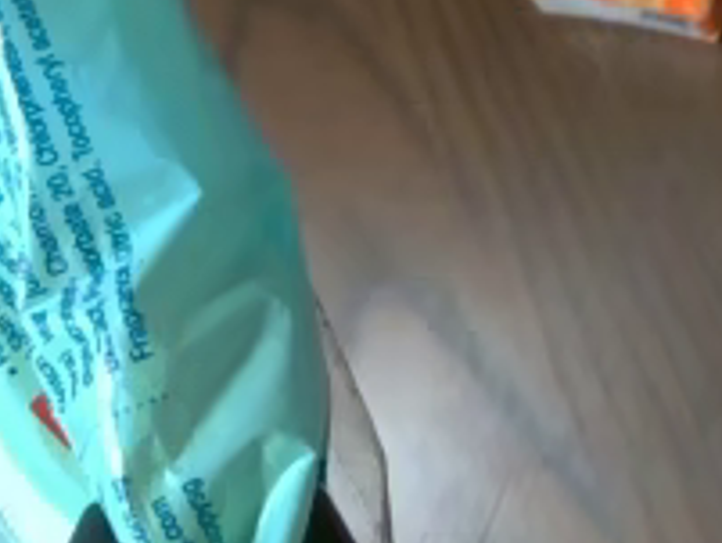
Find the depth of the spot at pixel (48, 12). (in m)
About 0.084 m
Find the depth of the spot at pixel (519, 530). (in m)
About 0.337 m
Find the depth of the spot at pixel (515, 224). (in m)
About 0.350 m
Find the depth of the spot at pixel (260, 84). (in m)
About 0.394 m
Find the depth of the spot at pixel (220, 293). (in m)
About 0.087 m
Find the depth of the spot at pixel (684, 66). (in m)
About 0.336 m
